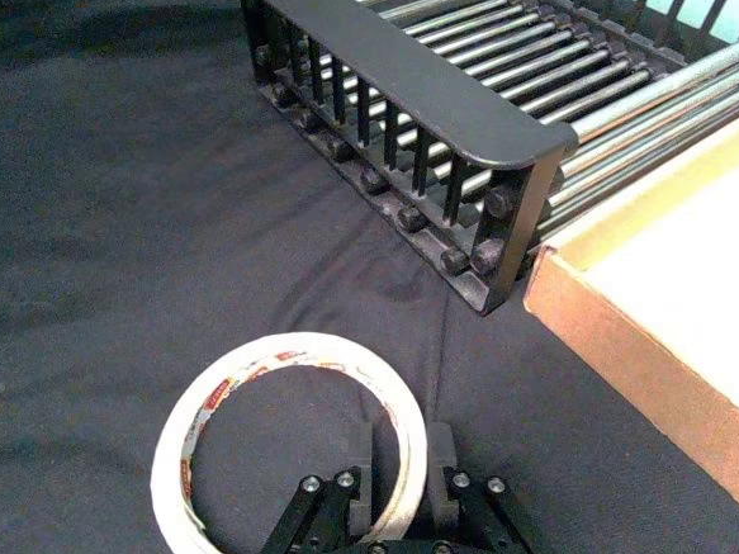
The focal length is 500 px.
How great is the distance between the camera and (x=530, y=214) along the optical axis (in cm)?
17.4

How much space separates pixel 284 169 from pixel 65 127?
0.145 m

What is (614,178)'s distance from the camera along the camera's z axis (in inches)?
8.53

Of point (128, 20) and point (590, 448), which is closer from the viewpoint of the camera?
point (590, 448)

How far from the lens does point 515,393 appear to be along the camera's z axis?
19.4 cm

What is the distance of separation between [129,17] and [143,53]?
0.066 metres

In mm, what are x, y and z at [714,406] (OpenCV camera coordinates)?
(112, 42, 157)

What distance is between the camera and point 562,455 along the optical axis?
178mm

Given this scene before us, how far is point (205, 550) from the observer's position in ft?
0.500

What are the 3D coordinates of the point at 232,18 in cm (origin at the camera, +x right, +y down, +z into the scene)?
(-10.8, -20.5, 40.1)

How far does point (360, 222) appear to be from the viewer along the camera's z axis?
25.6 centimetres

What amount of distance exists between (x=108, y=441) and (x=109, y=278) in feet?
0.270

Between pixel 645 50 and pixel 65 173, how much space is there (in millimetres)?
367

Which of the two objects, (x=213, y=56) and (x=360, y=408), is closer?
(x=360, y=408)

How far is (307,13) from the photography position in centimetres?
21.0

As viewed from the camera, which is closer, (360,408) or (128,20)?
(360,408)

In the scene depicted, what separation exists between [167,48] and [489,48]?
9.15 inches

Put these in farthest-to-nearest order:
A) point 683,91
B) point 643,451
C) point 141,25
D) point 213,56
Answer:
point 141,25, point 213,56, point 683,91, point 643,451

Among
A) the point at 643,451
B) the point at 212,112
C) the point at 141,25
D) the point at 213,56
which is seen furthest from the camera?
the point at 141,25

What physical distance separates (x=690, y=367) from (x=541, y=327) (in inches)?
2.48

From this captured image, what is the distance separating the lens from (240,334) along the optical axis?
0.703 ft

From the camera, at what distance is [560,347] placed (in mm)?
207

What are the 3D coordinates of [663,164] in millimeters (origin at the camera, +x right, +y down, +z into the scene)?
(139, -53, 231)
